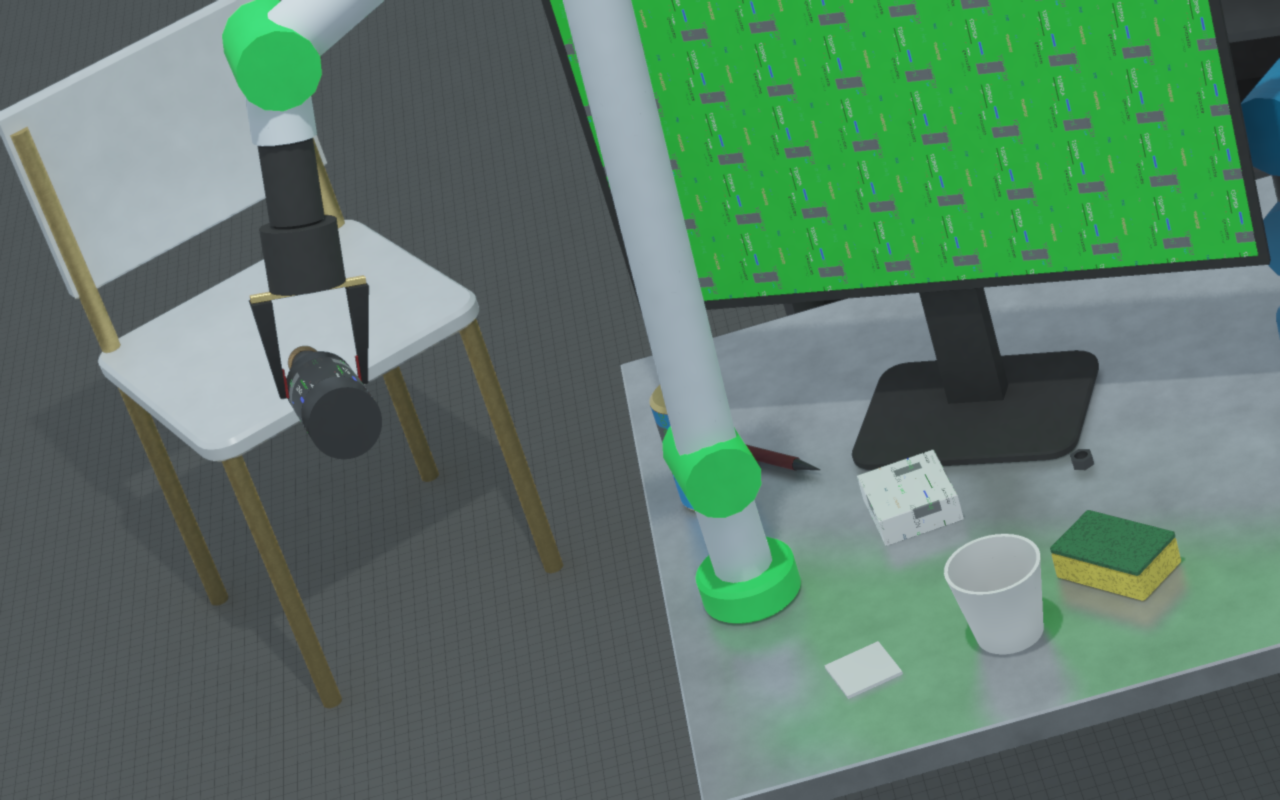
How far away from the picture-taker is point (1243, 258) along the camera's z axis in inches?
109.81

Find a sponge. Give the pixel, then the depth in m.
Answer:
[1115, 554], 2.677 m

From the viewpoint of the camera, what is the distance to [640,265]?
2626 millimetres

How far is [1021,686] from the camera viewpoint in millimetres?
2618

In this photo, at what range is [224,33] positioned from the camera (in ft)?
8.39

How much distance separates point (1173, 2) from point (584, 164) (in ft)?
9.60

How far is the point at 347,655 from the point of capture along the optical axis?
4.46 meters

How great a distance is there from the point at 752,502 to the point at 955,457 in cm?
24.3

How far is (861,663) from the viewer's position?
2.70 meters

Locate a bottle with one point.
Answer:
(332,403)

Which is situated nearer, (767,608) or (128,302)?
(767,608)

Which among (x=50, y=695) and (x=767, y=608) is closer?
(x=767, y=608)

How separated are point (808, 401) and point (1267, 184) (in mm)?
535

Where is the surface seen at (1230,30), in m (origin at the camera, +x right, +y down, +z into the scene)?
(0.693, -0.434, 3.650)

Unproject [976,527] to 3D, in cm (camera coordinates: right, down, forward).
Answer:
(30.6, 11.6, 282.4)

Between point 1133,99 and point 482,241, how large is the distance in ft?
9.06

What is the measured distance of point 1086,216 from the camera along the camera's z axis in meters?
2.81

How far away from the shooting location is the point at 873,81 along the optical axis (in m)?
2.79

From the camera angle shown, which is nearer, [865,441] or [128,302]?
[865,441]
